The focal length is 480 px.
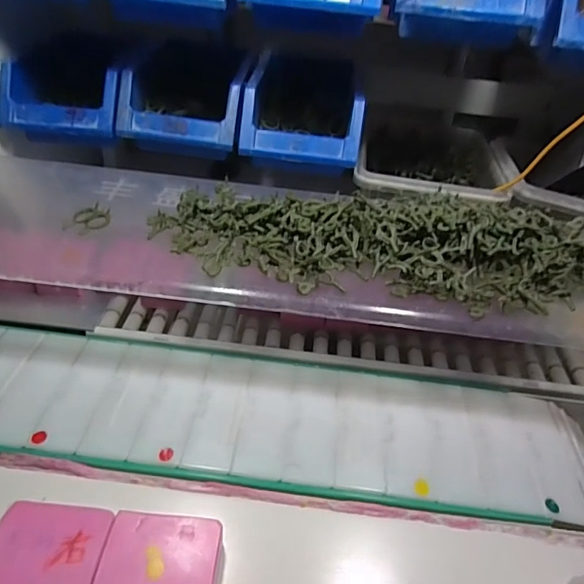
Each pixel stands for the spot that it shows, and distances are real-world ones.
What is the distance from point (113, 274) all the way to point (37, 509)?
24.3cm

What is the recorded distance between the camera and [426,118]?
0.615 meters

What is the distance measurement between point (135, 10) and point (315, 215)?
10.35 inches

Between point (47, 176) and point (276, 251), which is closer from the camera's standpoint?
point (276, 251)

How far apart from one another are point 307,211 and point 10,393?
280 millimetres

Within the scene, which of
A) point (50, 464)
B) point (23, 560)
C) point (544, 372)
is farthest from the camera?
point (544, 372)

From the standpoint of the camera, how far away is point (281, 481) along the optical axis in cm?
34.9

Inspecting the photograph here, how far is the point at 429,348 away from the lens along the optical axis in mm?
475

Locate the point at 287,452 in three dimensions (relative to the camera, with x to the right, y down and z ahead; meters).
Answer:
(-0.003, 0.122, 0.365)

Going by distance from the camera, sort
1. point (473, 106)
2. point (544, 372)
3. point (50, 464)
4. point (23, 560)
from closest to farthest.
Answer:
point (23, 560) → point (50, 464) → point (544, 372) → point (473, 106)

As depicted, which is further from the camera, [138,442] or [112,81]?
[112,81]

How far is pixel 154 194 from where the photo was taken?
0.465 m

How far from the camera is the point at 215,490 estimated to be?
34.7 cm

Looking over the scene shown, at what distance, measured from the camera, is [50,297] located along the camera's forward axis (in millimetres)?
480

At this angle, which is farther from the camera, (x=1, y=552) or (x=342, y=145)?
(x=342, y=145)

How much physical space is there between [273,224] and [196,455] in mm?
192

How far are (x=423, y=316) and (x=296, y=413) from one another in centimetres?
12.8

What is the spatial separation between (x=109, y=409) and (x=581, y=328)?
1.223 ft

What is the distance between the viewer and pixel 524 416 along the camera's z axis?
40.7cm

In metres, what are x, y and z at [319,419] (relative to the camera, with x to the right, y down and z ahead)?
(0.022, 0.103, 0.388)

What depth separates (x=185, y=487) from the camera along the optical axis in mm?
344

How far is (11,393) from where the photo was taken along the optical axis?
1.253 feet

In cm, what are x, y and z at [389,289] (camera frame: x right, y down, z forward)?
(7.7, -0.2, 37.8)
